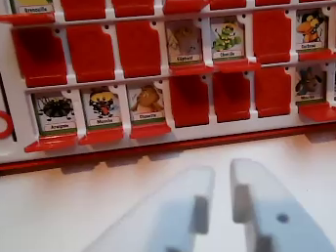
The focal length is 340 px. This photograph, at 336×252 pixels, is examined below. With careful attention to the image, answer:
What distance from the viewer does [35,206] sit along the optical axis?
0.790ft

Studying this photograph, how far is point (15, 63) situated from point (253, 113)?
16.5cm

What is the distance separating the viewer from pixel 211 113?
24.7 cm

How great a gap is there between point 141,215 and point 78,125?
0.174m

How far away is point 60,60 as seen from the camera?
229 millimetres

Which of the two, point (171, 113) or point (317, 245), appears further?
point (171, 113)

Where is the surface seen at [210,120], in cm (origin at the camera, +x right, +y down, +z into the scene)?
(3.1, -0.4, 24.8)

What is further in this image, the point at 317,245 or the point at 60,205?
the point at 60,205

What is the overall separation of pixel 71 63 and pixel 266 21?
136mm

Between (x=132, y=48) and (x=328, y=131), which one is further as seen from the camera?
(x=328, y=131)

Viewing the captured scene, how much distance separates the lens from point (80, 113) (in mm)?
242

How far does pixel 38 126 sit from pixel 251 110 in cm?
15.3

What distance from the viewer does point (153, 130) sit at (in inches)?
9.32

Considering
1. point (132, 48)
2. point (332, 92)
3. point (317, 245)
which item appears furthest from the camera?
point (332, 92)

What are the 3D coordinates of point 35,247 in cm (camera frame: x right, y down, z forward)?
(-8.6, 8.0, 22.7)

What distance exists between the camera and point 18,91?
0.759 feet

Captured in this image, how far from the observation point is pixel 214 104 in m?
0.245

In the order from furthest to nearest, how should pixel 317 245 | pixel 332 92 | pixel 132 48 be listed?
pixel 332 92
pixel 132 48
pixel 317 245

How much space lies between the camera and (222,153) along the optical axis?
257 millimetres

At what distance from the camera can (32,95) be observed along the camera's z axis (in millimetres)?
239

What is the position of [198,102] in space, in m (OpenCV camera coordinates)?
(0.022, -0.017, 0.244)

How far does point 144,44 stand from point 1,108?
104mm

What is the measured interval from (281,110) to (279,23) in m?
0.062
